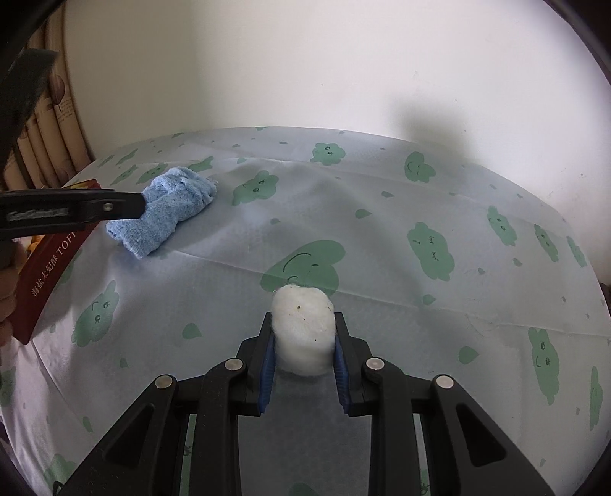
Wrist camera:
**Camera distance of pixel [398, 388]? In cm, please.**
About 6.1 centimeters.

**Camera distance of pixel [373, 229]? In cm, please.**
About 19.3 centimeters.

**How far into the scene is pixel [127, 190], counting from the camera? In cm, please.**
About 27.7 centimeters.

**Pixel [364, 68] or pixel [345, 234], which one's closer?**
Pixel [345, 234].

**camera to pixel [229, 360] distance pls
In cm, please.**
About 7.6 centimeters.

